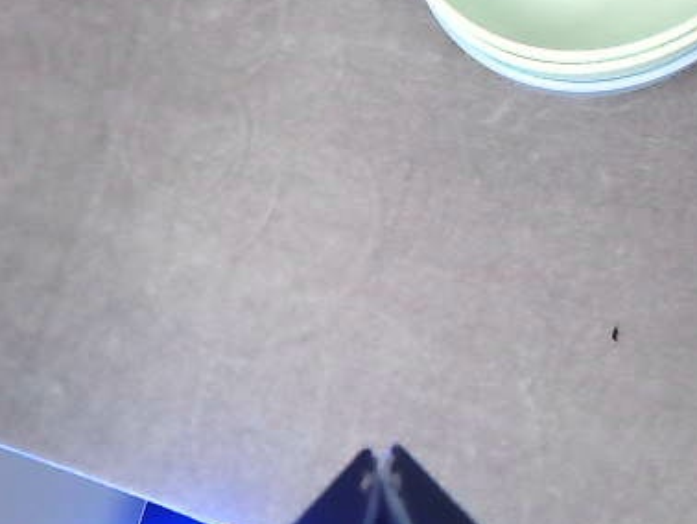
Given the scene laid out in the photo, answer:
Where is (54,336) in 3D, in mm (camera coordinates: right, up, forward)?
(-140, -36, 403)

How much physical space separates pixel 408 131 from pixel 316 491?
162 millimetres

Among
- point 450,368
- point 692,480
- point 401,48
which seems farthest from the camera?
point 401,48

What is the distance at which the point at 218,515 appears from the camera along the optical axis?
1.211 ft

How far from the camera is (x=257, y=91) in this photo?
0.387 metres

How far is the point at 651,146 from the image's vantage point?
33.4cm

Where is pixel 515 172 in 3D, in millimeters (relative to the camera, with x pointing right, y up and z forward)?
(70, 38, 349)

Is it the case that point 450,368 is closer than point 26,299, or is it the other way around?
point 450,368

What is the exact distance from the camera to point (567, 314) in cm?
33.6

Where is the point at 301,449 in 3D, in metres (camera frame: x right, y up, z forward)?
(-0.021, -0.082, 0.362)

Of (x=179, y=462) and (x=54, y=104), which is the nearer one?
(x=179, y=462)

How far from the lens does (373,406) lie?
35.5 cm

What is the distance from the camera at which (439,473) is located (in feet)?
1.127

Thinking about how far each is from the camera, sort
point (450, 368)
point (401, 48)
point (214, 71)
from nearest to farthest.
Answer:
point (450, 368), point (401, 48), point (214, 71)

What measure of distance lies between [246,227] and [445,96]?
0.106m

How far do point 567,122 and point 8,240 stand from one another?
0.270 metres

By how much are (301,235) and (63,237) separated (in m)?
0.120

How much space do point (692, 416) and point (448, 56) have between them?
18.0cm

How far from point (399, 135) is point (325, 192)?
0.041 meters

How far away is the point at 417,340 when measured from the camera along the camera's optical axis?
353 millimetres

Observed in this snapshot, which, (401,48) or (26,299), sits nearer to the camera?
(401,48)

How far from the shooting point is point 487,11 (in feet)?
1.023

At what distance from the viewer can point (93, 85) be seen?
412 millimetres
